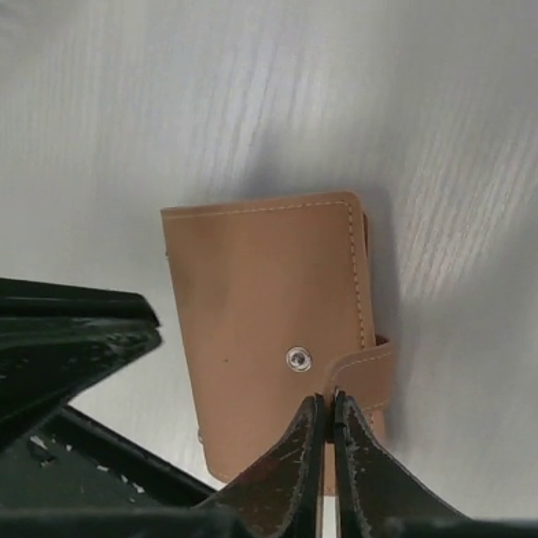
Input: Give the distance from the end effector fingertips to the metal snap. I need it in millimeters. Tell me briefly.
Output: 36 mm in a straight line.
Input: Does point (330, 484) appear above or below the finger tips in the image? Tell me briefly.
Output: Point (330, 484) appears below the finger tips in the image.
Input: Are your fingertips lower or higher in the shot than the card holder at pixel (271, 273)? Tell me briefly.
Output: In the shot, the fingertips appear lower than the card holder at pixel (271, 273).
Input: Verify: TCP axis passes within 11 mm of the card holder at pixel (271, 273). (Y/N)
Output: N
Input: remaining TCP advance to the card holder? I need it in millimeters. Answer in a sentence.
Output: The card holder is 47 mm ahead.
